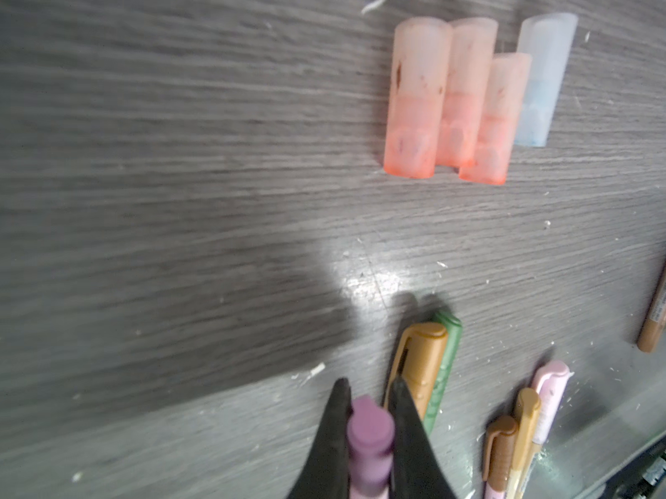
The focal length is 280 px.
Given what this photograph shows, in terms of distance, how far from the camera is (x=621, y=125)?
0.373ft

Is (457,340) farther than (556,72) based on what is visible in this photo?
Yes

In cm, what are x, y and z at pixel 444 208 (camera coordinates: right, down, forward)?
(4.2, -1.4, 10.0)

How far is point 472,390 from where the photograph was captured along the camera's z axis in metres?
0.147

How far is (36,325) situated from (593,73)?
0.644ft

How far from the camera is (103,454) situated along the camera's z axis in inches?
3.70

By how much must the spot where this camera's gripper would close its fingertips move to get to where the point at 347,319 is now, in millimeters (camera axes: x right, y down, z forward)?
(-5, -23, 9)

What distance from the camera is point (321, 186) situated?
84mm

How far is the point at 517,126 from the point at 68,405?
0.150m

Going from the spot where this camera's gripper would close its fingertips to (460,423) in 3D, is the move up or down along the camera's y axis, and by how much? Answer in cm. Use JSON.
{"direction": "down", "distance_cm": 4.6}

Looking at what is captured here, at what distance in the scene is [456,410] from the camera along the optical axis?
5.86 inches

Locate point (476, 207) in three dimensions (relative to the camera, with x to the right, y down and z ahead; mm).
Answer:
(57, -16, 104)

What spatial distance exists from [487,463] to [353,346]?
0.467 feet

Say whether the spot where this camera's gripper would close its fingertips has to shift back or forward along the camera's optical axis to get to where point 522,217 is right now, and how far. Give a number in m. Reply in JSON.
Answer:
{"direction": "forward", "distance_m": 0.018}

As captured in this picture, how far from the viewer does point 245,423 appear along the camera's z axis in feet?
0.350

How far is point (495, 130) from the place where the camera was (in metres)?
0.080

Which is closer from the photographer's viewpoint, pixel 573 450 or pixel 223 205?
pixel 223 205

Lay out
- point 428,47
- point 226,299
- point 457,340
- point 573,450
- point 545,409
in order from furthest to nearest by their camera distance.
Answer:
point 573,450 > point 545,409 > point 457,340 > point 226,299 > point 428,47

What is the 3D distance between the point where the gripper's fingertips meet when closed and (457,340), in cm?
4.5

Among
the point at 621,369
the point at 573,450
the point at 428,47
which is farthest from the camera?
the point at 573,450

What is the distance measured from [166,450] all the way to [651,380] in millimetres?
408

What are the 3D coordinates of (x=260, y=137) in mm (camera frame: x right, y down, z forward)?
(-18, -28, 75)

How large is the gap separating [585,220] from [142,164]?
0.184 m

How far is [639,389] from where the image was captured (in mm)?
246

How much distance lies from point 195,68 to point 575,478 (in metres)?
0.424

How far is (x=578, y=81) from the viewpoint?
0.098 m

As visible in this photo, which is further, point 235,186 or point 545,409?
point 545,409
